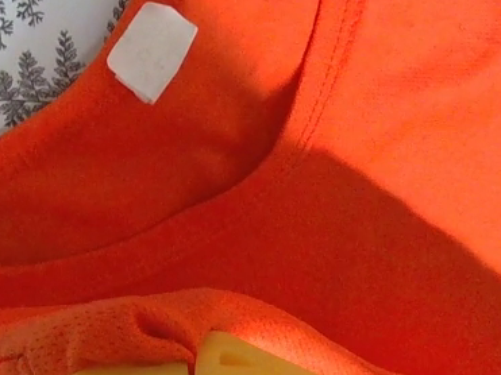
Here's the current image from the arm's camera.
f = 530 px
[request] Does the orange cloth @ (370, 157) come after or before the image centre in a right-to-left scan?
[reply] Before
[request] If you covered the left half of this photo with your hand, would most of the orange cloth @ (370, 157) still be visible?
[reply] Yes
